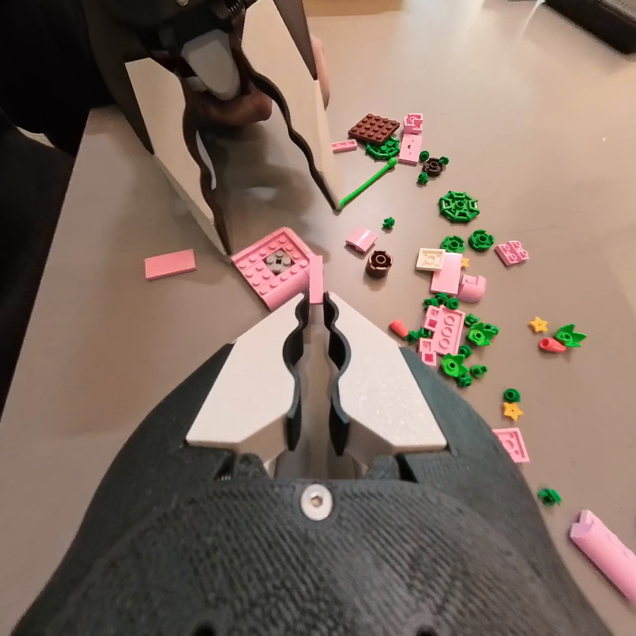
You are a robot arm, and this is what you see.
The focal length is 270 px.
Q: For this photo, is the brown plate at pixel <374, 128> or the spot at <325, 103> closer to the camera?
A: spot at <325, 103>
Q: Estimate the camera's range to the narrow pink tile at pixel <315, 279>. In centimeters, please.
A: 15.5
Q: What distance is the spot at <155, 53> from the camera at in centimeters?
A: 14.1
Q: Measure the spot at <291, 132> to the narrow pink tile at pixel <315, 279>, straight line. In centimeters, please.
A: 8.3
Q: Tell me the distance from the viewpoint to the spot at <487, 83>. In centimeters, please.
A: 26.3
Q: What's the z-distance of the spot at <520, 215> from the camera in centimeters?
A: 20.3
Q: How far from the camera would you say the spot at <291, 132> is in centimeters?
A: 14.9
